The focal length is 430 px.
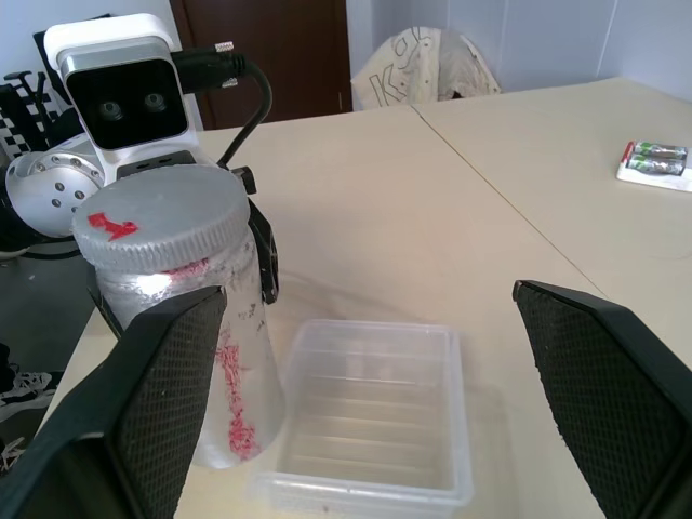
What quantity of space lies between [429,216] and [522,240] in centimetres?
9.2

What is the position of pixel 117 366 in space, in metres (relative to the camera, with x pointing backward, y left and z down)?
(-0.064, 0.034, 0.016)

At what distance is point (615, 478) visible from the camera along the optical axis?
0.218 feet

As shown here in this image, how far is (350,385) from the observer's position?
0.273m

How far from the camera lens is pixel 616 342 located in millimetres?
67

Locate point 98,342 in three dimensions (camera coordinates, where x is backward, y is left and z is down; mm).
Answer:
(-318, 183, 63)

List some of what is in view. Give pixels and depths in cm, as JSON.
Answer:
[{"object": "box", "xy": [372, 411], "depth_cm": 25.7}]

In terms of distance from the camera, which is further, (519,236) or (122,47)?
(519,236)

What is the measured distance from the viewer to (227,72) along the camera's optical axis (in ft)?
0.650

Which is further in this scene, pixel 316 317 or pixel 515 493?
pixel 316 317

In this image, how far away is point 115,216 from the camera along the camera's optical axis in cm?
12.3

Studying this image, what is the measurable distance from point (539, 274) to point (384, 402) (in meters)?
0.179

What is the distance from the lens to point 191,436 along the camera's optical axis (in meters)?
0.079

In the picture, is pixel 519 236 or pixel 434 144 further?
pixel 434 144

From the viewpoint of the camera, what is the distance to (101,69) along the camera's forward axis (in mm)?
160

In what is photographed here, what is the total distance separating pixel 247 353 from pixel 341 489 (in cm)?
10.9

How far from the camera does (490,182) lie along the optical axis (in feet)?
1.586

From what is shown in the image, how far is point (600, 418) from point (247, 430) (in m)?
0.133
